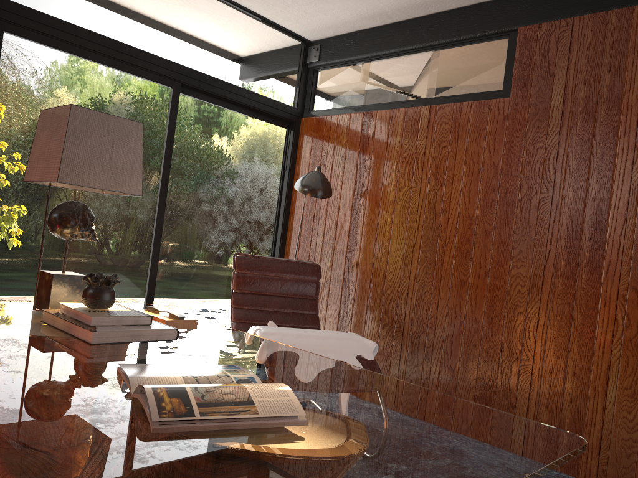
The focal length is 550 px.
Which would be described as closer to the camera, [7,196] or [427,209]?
[7,196]

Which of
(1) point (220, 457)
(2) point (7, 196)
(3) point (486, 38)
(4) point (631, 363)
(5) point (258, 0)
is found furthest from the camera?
(5) point (258, 0)

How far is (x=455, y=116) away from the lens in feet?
11.1

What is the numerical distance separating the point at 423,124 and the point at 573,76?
0.92 metres

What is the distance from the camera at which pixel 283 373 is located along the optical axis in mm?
1491

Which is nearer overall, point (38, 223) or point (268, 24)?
point (38, 223)

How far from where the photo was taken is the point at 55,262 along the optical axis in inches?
121

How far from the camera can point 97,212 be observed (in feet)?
10.5

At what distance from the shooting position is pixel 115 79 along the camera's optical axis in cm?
323

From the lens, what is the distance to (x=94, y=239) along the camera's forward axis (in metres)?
2.08

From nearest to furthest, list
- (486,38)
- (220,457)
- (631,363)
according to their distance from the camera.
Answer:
1. (220,457)
2. (631,363)
3. (486,38)

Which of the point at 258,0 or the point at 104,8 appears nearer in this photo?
the point at 104,8

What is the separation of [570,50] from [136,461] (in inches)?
118

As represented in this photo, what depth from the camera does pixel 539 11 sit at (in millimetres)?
3090

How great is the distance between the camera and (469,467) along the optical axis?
3.17 feet

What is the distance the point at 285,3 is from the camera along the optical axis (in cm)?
370

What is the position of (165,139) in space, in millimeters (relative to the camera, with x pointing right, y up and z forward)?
(-971, 628, 3492)

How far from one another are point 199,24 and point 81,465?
3.33m

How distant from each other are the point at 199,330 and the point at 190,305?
1.87 metres

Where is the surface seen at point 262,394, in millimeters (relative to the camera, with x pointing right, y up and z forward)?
(-114, -314, 1113)

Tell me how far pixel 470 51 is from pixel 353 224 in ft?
4.40

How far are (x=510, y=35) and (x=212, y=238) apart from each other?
2.30 meters

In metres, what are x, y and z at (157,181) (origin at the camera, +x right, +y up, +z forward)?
(-1.02, 0.36, 3.48)
